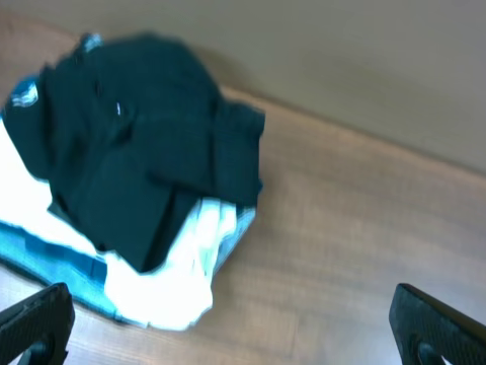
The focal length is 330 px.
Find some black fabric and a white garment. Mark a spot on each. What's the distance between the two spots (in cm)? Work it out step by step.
Black fabric: pixel (131, 133), depth ≈ 25.9 cm
White garment: pixel (160, 298), depth ≈ 26.9 cm
Gap across the image ≈ 13.5 cm
Depth gap = 26.9 - 25.9 = 1.0 cm
Total distance = √(gap across the image² + depth gap²) = √(13.5² + 1.0²) = 13.5 cm
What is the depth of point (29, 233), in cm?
31.4
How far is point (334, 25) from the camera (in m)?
0.349
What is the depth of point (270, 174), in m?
0.459
